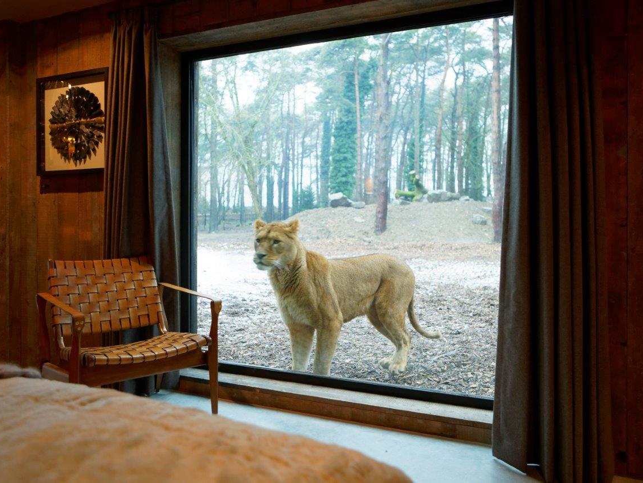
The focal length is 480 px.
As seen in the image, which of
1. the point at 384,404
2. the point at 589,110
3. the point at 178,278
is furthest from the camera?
the point at 178,278

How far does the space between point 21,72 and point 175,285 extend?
2095 mm

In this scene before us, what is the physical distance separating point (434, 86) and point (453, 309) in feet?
4.08

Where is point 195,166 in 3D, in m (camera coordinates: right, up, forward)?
(-0.88, 0.52, 3.33)

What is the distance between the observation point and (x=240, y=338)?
10.5 feet

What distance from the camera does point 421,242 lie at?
2754 millimetres

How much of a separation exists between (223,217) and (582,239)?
214 cm

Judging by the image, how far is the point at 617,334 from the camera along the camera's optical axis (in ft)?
6.82

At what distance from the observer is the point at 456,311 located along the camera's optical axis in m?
2.67

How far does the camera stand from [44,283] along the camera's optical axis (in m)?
3.48

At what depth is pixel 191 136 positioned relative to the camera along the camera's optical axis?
331cm

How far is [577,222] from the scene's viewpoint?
2000mm

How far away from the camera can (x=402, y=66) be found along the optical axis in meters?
2.76

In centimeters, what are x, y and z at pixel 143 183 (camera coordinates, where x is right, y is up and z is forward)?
(-110, 36, 298)

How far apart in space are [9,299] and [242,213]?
187cm

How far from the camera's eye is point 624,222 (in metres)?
2.07

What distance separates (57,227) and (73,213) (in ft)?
0.59

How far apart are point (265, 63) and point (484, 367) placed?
7.47ft

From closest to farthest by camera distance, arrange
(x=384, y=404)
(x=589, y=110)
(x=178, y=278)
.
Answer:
(x=589, y=110) < (x=384, y=404) < (x=178, y=278)

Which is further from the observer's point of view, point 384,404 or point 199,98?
point 199,98

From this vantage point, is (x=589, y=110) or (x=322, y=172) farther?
(x=322, y=172)

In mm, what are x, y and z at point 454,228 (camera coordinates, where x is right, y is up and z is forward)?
(740, 72, 2665)

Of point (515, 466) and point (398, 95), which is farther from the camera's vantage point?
point (398, 95)
